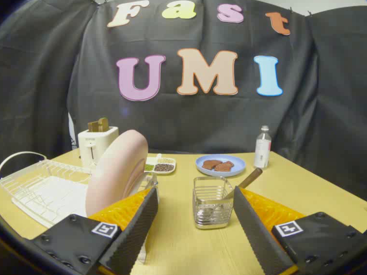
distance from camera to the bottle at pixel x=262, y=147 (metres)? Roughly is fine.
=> Maybe 0.57 m.
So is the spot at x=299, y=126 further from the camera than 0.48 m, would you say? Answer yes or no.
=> yes
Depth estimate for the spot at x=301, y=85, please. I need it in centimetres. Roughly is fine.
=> Roughly 79 cm.
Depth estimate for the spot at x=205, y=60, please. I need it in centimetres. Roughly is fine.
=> It's 81 cm away.
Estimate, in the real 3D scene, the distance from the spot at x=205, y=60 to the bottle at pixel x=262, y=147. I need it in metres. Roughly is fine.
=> approx 0.64 m
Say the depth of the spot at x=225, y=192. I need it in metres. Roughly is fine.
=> 0.31 m from the camera.
